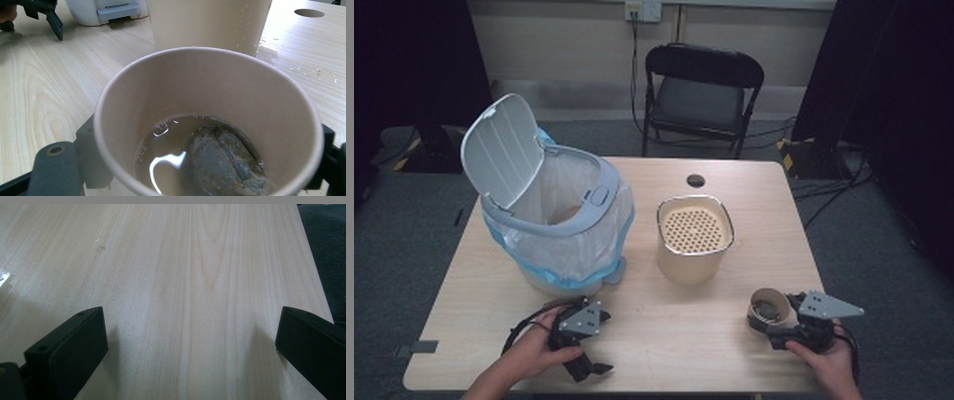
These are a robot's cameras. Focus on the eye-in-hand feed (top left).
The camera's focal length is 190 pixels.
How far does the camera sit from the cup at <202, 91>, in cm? The depth is 12.2 centimetres.
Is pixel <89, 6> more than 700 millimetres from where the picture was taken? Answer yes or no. No.
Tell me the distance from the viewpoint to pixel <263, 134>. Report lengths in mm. It's 96 millimetres away.
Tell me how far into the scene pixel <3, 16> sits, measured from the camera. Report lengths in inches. 11.6 inches, roughly.
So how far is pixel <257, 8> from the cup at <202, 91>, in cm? Roughly 11.8 centimetres in a straight line.
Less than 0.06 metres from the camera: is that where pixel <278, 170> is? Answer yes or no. No.
